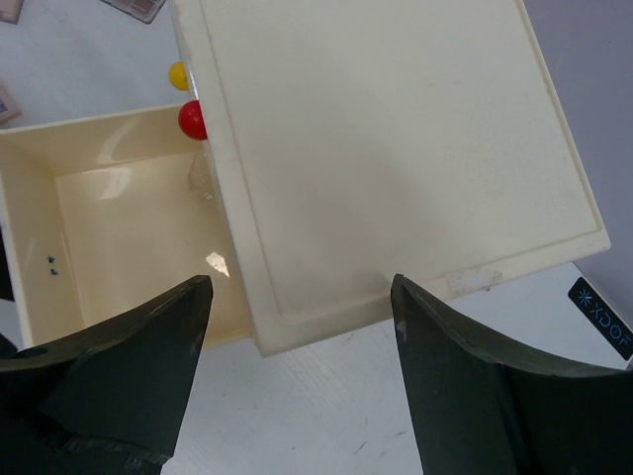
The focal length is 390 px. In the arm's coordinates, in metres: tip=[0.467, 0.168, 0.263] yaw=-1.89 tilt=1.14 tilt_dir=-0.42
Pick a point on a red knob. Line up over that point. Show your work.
Red knob: pixel (190, 116)
Going straight down, the gripper lands at: (300, 286)
Error right in the picture: about -0.050 m
Error up in the picture: about 0.081 m
Picture right, in the arm's axes = (cos(yaw), sin(yaw)) = (cos(-1.89), sin(-1.89)) = (-0.314, -0.949)
Picture up, in the arm's axes = (-sin(yaw), cos(yaw)) = (0.949, -0.314)
Move = error right * picture right + error up * picture up = -0.050 * (-0.314, -0.949) + 0.081 * (0.949, -0.314) = (0.093, 0.022) m
Goal = tip + move = (0.467, 0.168) + (0.093, 0.022) = (0.560, 0.190) m
Length of the move = sqrt(0.093^2 + 0.022^2) = 0.096 m
Lined up before the move (within 0.02 m)? 0.096 >= 0.02, so no
